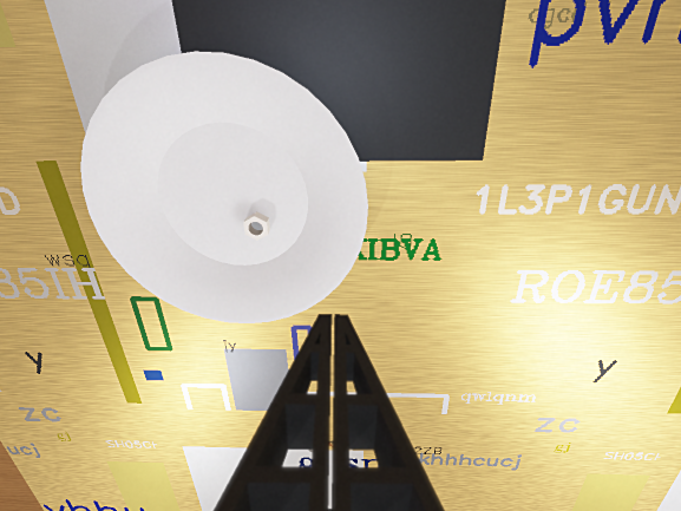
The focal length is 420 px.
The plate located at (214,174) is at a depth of 0.225 m.
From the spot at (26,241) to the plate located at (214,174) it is 0.130 m.
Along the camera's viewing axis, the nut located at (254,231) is 0.236 m out.
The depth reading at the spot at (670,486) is 0.337 m.
